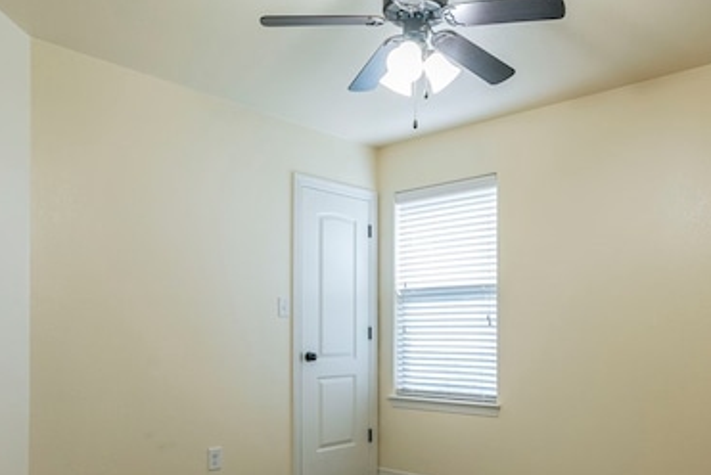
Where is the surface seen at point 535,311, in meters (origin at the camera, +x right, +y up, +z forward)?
(1.11, -0.45, 3.41)

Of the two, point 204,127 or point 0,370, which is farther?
point 204,127

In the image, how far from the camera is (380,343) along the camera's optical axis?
4.30 m

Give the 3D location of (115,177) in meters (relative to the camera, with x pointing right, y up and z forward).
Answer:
(-1.18, 0.28, 3.20)

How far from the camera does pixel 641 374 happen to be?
2906 mm

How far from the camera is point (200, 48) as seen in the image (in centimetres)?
303

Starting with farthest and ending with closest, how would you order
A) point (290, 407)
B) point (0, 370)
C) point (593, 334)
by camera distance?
point (290, 407), point (593, 334), point (0, 370)

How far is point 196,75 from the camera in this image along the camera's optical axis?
3.35m

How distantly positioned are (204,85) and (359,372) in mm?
2104

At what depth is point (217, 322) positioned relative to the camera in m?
3.48

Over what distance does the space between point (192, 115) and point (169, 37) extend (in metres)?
0.64

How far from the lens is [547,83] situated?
10.5ft

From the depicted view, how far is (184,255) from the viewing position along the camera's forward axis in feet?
11.2

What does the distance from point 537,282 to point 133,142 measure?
93.1 inches

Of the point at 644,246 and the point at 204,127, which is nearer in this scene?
the point at 644,246

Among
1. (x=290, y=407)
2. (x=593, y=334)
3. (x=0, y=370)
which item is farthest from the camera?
(x=290, y=407)

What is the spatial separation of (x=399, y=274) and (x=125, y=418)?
6.67 feet

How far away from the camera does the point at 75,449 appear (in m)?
2.90

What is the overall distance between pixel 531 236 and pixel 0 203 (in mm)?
2679

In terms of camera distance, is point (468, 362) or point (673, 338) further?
point (468, 362)

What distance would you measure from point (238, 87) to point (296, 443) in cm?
218

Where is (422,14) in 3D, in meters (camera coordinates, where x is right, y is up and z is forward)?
(0.25, 0.79, 2.18)
